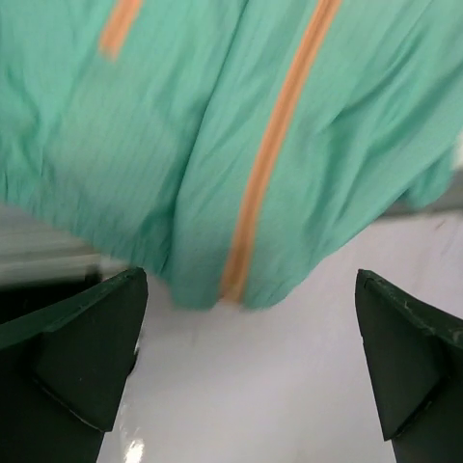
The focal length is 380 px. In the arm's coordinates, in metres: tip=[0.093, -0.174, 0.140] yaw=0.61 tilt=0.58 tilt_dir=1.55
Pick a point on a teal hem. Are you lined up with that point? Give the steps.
Teal hem: pixel (198, 275)
Going straight down, the gripper lands at: (197, 199)
Offset right in the image ~ -0.005 m
Offset up in the image ~ -0.053 m
Image right, in the arm's axes = (cos(yaw), sin(yaw)) = (cos(0.61), sin(0.61)) = (0.820, 0.573)
Image up, in the arm's axes = (-sin(yaw), cos(yaw)) = (-0.573, 0.820)
Move = offset right * image right + offset up * image up = -0.005 * (0.820, 0.573) + (-0.053) * (-0.573, 0.820) = (0.026, -0.046) m
Target = tip + move = (0.093, -0.174) + (0.026, -0.046) = (0.119, -0.220) m
Length of the move = sqrt(0.026**2 + (-0.046)**2) = 0.053 m
Lined up (within 0.02 m)? 0.053 >= 0.02, so no
